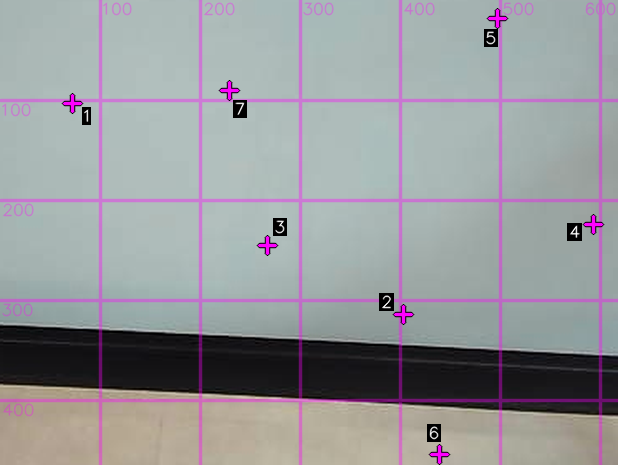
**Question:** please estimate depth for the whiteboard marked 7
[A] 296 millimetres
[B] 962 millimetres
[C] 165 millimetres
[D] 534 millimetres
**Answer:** D

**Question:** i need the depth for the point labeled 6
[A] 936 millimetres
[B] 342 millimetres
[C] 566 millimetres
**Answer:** C

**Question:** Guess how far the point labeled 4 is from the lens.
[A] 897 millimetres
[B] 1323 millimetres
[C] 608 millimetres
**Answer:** C

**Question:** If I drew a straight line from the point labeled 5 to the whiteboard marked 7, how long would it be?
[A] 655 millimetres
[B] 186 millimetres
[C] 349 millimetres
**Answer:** B

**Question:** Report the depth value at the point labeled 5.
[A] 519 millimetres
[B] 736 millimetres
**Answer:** A

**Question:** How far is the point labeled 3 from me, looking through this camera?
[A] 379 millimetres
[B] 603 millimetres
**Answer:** B

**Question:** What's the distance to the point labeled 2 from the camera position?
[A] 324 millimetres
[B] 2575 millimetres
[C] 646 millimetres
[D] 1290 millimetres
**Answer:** C

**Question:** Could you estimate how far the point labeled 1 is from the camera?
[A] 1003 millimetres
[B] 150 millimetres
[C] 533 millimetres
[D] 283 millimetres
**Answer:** C

